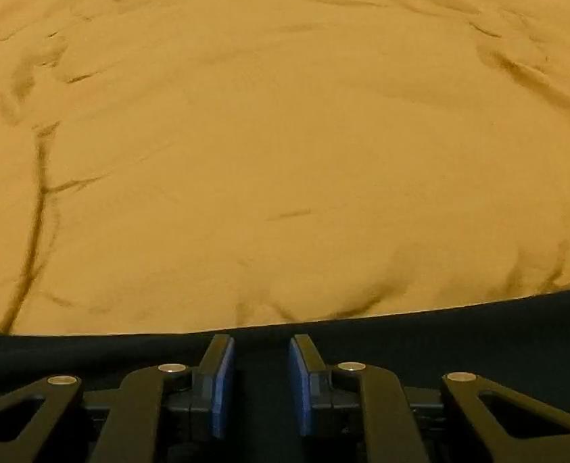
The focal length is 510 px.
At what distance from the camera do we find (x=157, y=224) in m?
0.263

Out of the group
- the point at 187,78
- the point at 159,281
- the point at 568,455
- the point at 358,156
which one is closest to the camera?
the point at 568,455

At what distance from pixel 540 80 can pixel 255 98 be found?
0.667 ft

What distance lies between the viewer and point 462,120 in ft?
0.973

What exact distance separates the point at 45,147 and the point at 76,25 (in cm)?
18.1

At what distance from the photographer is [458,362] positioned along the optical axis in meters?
0.153

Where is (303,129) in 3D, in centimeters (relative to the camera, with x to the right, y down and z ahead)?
(1.1, -6.2, 30.3)

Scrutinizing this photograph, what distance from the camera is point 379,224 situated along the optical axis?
25.1 centimetres

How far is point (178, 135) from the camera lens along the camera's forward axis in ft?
1.012

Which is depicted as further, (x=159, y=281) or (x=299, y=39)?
(x=299, y=39)

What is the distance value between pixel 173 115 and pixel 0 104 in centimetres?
16.2

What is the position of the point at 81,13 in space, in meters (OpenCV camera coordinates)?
(-0.203, -0.220, 0.445)

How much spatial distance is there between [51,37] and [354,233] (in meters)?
0.356

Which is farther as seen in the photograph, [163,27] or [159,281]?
[163,27]

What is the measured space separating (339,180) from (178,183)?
9.1cm

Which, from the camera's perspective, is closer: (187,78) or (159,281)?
(159,281)

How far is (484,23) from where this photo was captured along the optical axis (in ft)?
1.206

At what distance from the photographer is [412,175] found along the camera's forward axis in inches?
10.68

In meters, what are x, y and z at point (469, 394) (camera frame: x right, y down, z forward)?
(0.036, 0.032, 0.090)

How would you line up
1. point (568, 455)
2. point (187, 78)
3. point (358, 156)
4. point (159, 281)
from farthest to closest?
point (187, 78)
point (358, 156)
point (159, 281)
point (568, 455)

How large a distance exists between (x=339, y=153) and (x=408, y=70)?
99mm

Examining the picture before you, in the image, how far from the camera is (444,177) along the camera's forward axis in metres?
0.268

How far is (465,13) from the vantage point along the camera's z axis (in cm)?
38.1
